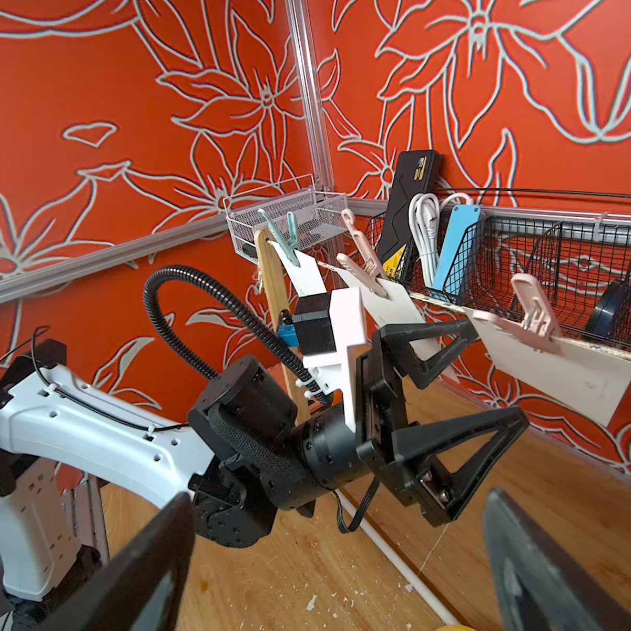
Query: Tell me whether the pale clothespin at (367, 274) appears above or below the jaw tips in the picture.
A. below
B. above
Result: B. above
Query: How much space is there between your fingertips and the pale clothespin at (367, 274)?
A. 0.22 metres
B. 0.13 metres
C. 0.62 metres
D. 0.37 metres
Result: A. 0.22 metres
